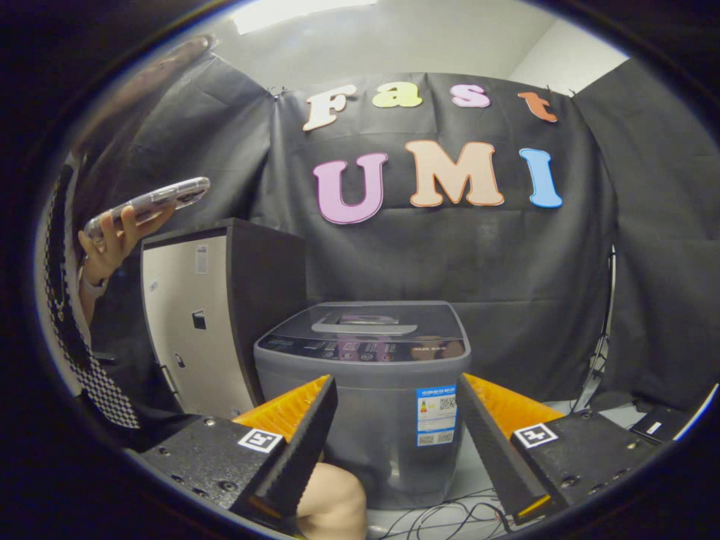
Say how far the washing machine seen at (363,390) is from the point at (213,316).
around 317 millimeters

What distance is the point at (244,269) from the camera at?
around 428 millimeters

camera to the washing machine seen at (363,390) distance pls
around 302 millimeters

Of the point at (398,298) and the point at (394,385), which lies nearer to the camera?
the point at (394,385)

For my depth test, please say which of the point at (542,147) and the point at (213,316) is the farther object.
the point at (542,147)

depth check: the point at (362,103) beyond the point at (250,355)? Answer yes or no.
yes

